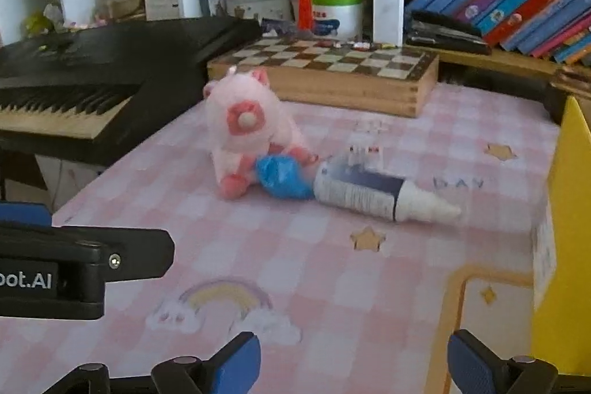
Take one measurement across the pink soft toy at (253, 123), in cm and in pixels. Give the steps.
True size ≈ 6.8 cm
Edge pixels: (209, 144), (286, 108)
Size in pixels = √((286 − 209)² + (144 − 108)²) = 85 px
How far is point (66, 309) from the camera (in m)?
0.086
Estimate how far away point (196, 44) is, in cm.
57.3
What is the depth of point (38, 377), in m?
0.209
